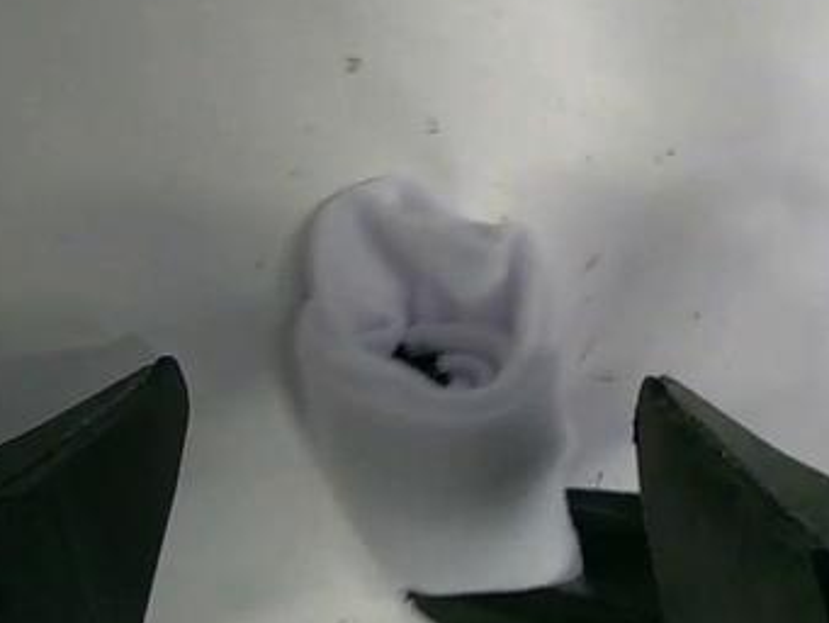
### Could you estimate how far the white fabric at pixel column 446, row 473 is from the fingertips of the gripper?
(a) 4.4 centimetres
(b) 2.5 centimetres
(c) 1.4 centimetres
(b)

